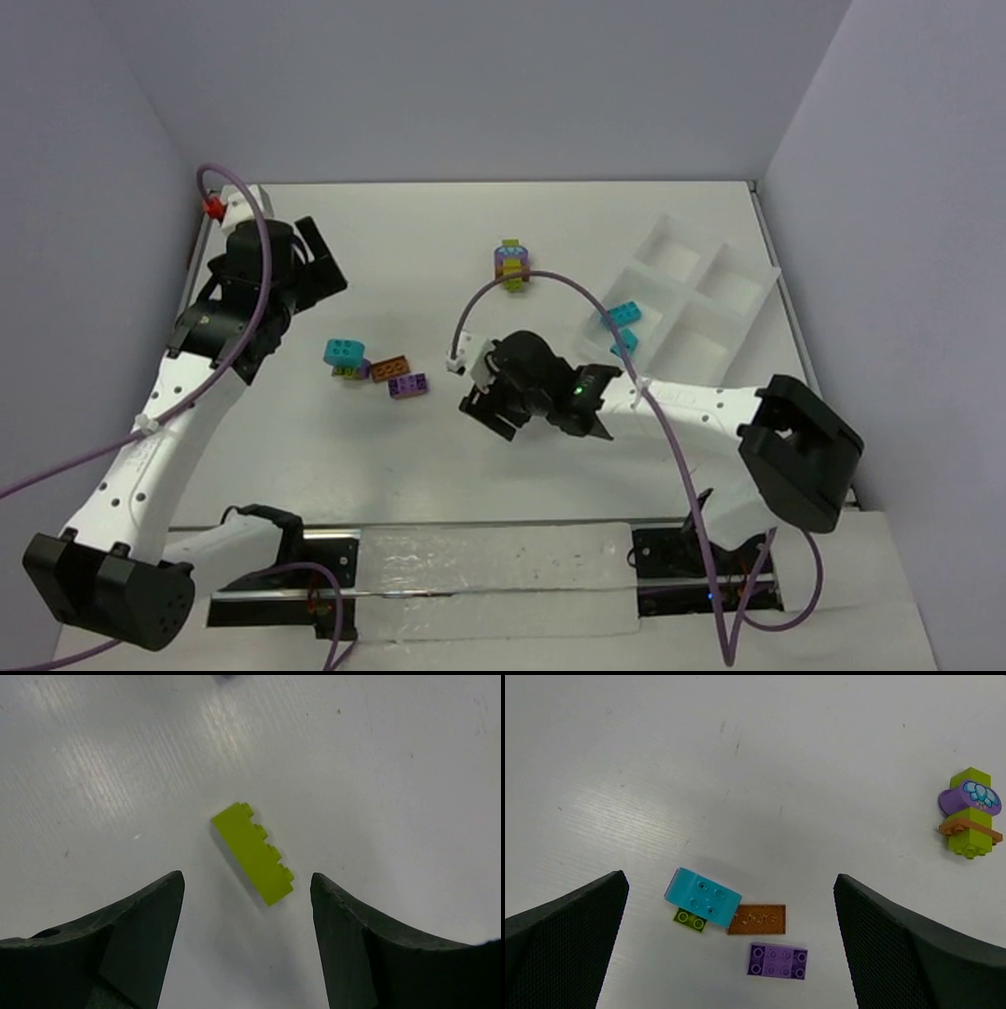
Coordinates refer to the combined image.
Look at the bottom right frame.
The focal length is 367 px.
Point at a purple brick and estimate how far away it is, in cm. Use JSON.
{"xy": [778, 962], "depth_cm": 37.7}
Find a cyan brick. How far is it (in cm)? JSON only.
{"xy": [703, 892], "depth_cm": 31.2}
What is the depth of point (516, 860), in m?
0.350
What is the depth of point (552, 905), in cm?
10.6
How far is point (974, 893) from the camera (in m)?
0.461
